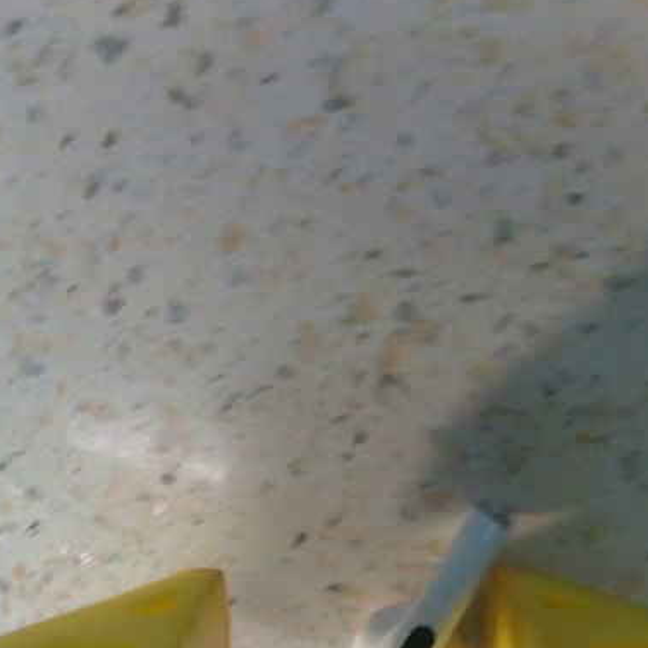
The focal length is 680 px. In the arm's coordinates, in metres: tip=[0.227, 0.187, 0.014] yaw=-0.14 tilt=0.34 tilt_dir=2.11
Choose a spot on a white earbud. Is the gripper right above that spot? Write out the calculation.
White earbud: pixel (421, 636)
Spot straight below the gripper: (361, 585)
Gap right in the picture ≈ 0.010 m
Gap up in the picture ≈ -0.004 m
Picture right, in the arm's axes = (cos(yaw), sin(yaw)) = (cos(-0.14), sin(-0.14)) = (0.990, -0.140)
Picture up, in the arm's axes = (-sin(yaw), cos(yaw)) = (0.140, 0.990)
Move = gap right × picture right + gap up × picture up = 0.010 × (0.990, -0.140) + (-0.004) × (0.140, 0.990) = (0.009, -0.005) m
New position = tip + move = (0.227, 0.187) + (0.009, -0.005) = (0.236, 0.182) m
Length of the move = √(0.009² + (-0.005)²) = 0.010 m
Lined up (within 0.02 m)? 0.010 < 0.02, so yes
